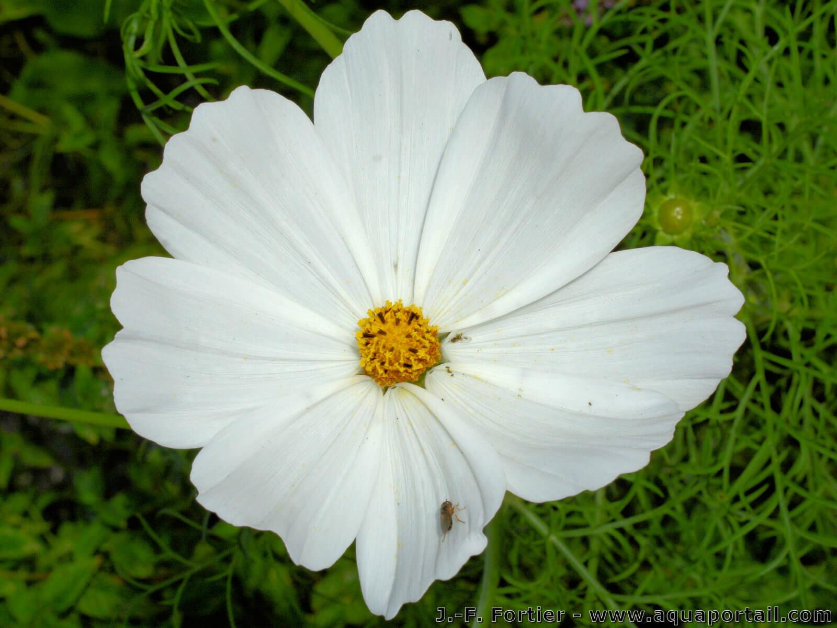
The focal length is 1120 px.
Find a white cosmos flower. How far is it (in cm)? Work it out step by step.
Position in the image: (434, 247)
Opposite edges: (118, 317), (736, 292)
Size in the image = √((736 - 118)² + (317 - 292)²) = 619 px
Physical size ≈ 7.7 cm
Distance from the camera = focal length · physical size / size in the image = 1120 · 7.7 / 619 = 13.9 cm
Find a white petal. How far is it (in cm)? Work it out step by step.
Position in the image: (623, 325)
Opposite edges: (443, 345), (739, 307)
Size in the image = √((739 - 443)² + (345 - 307)²) = 298 px
Physical size ≈ 3.7 cm
Distance from the camera = focal length · physical size / size in the image = 1120 · 3.7 / 298 = 13.9 cm
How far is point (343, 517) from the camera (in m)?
0.136
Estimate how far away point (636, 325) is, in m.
0.138
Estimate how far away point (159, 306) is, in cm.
13.8
